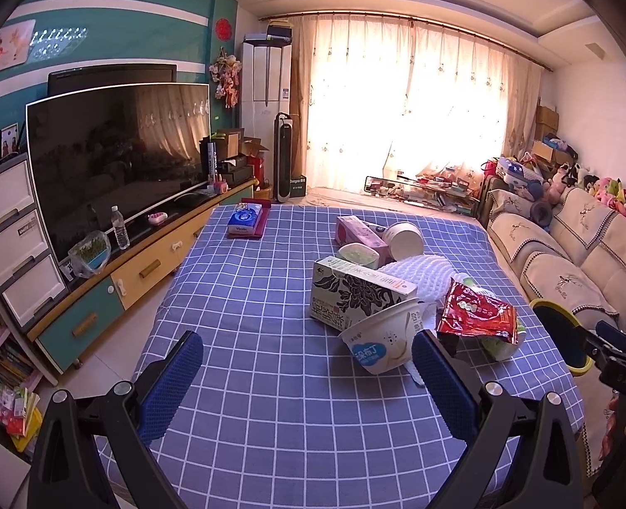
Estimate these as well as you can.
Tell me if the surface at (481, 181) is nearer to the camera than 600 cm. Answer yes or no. Yes.
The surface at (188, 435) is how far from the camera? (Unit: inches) It's roughly 7.1 in from the lens.
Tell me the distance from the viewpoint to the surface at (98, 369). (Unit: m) Maybe 0.851 m.
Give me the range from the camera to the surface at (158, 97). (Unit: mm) Around 1189 mm.
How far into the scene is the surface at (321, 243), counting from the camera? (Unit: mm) It's about 506 mm away.
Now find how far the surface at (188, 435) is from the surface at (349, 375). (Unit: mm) Roughly 185 mm.
